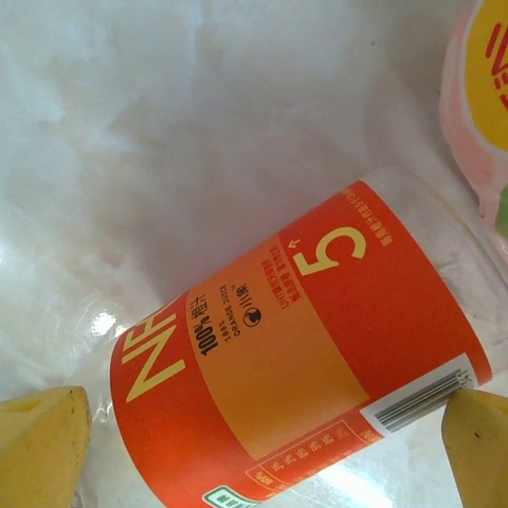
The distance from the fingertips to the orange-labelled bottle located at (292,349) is 1.7 centimetres.
